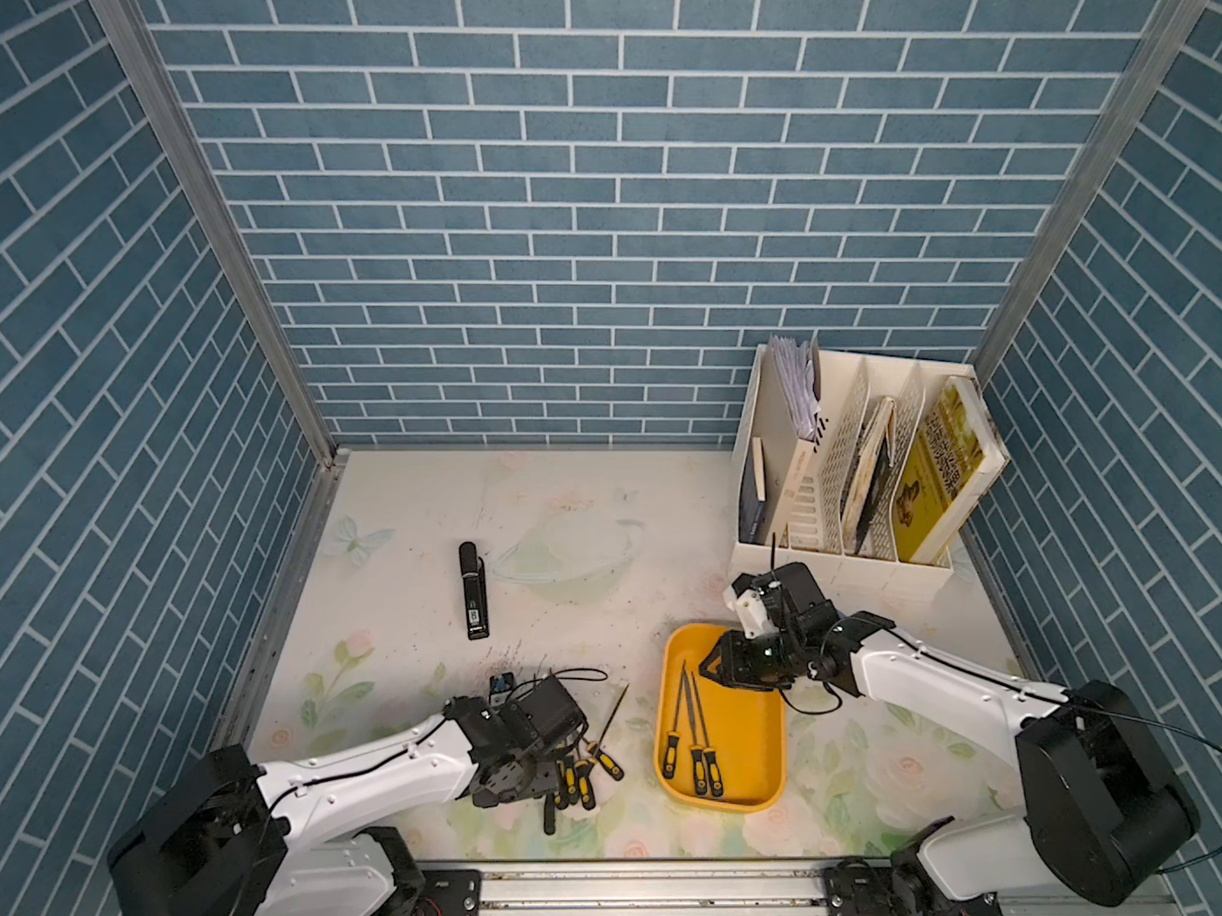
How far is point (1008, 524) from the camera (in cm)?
107.2
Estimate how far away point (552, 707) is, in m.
0.67
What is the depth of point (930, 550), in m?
1.00
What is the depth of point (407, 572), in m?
1.06
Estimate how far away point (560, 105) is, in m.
0.81
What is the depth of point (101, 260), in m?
0.72
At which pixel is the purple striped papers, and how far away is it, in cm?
(797, 361), 93.6 cm
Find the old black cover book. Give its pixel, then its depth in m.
(863, 505), 1.035 m
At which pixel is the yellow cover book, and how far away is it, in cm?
(960, 459), 90.1 cm
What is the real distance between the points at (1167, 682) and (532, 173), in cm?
102.3
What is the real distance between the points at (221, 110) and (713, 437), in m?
0.91
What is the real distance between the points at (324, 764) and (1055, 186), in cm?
113.8
